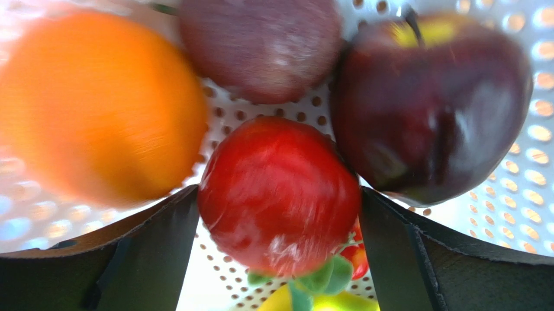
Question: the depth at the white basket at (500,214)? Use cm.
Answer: 15.0 centimetres

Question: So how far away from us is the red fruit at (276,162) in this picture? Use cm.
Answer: 11.3 centimetres

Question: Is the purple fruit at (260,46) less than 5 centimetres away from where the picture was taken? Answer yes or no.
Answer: No

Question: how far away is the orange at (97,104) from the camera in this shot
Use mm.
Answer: 94 millimetres

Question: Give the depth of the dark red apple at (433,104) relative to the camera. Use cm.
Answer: 8.5 centimetres

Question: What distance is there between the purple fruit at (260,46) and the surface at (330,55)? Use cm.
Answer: 2.6 centimetres

